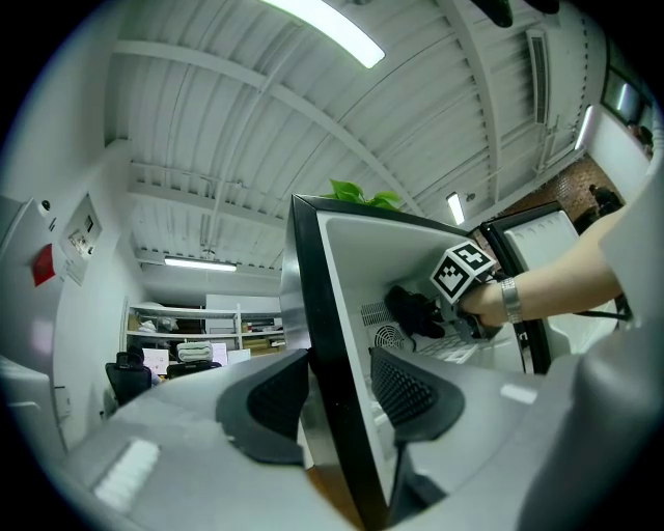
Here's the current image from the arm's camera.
Q1. Depth of the surface at (x=360, y=382) from the viewer (metres)?
A1. 0.09m

Q2. Which sits closer to the camera, the surface at (x=227, y=224) or the surface at (x=270, y=149), in this frame?
A2. the surface at (x=270, y=149)

Q3. Is the separation between the surface at (x=443, y=185) and the camera under 4m?
A3. yes

